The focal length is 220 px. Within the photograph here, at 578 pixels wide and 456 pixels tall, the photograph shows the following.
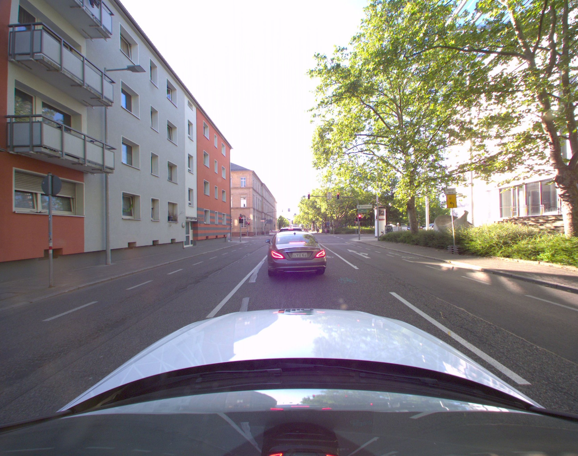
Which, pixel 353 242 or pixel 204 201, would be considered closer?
pixel 204 201

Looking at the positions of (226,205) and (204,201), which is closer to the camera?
(204,201)

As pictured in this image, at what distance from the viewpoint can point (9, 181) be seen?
21.2 ft

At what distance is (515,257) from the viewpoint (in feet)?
28.6

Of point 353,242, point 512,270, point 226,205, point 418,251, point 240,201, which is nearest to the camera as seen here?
point 512,270

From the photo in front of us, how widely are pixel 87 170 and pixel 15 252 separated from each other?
357 centimetres

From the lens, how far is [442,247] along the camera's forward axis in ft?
43.4

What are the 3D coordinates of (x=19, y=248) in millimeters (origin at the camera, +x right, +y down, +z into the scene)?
(-8427, 673, 6671)

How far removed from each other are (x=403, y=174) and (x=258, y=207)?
129 feet

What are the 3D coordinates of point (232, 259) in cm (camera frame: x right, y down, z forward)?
(-320, 171, 1147)

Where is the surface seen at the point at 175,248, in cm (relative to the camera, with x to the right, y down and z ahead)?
(-848, 157, 1560)

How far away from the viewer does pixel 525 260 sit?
8256mm

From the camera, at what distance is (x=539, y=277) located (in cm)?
616

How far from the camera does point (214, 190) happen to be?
22717mm

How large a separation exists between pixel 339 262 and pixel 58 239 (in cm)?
1068

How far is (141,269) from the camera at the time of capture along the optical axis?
881cm

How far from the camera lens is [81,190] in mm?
8752

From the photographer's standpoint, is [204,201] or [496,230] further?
[204,201]

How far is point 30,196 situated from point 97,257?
318 centimetres

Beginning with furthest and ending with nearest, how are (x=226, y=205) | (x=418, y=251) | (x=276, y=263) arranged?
(x=226, y=205) → (x=418, y=251) → (x=276, y=263)

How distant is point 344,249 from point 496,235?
26.4 ft

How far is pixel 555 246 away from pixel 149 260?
54.4ft

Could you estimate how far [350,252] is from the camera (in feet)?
44.5
